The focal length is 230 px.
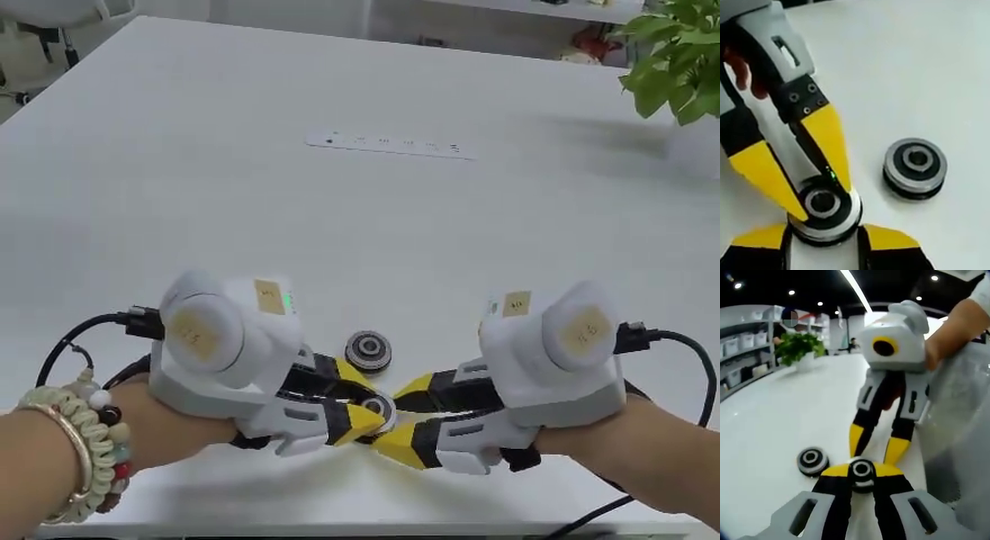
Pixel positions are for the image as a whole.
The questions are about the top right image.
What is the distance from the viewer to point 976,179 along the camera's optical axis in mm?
153

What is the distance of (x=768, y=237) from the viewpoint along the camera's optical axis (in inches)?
3.55

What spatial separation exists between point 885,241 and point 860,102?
14.6 cm

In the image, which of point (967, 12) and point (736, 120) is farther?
point (967, 12)

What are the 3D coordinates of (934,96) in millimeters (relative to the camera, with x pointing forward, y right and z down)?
(224, 83, -38)

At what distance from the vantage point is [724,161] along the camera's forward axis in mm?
161

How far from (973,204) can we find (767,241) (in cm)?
12.9

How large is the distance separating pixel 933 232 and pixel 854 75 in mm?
183

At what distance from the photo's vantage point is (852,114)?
0.202 m

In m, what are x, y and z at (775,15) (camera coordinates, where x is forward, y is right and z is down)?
(0.125, -0.049, -0.075)

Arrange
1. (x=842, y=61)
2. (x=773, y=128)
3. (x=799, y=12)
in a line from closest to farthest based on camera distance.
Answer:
(x=773, y=128), (x=842, y=61), (x=799, y=12)

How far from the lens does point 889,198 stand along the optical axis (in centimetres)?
14.5

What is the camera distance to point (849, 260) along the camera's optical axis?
0.116m

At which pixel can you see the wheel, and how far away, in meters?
(825, 209), 0.121 meters

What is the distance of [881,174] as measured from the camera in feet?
0.518

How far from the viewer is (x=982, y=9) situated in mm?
567

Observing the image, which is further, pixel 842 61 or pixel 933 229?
pixel 842 61

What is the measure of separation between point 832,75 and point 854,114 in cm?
7.2
